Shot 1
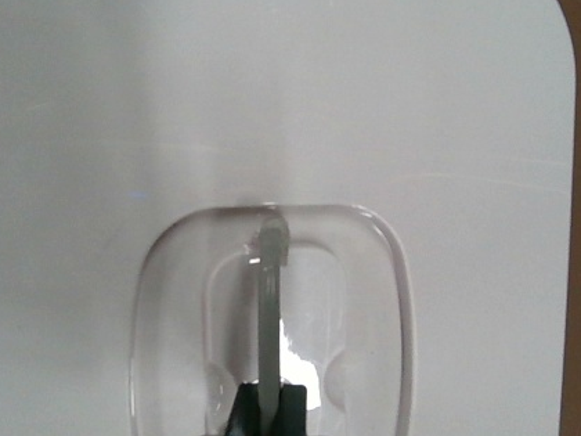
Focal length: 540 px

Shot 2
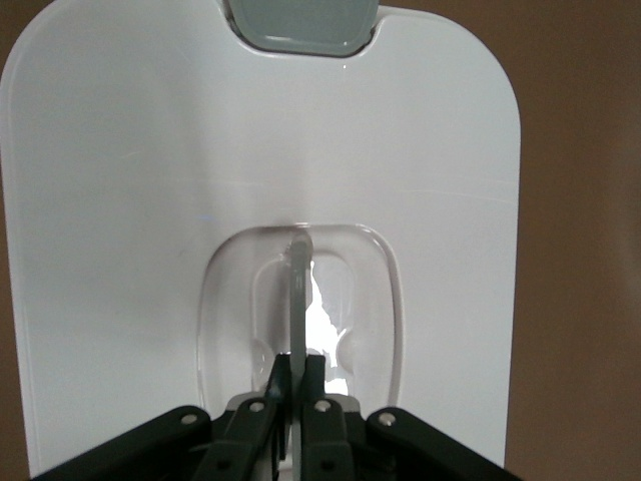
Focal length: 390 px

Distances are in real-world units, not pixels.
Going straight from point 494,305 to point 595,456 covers 0.405m.
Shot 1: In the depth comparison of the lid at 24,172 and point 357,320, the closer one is the lid at 24,172.
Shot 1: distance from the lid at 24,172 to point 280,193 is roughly 0.078m
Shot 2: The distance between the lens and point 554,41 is 0.421m.
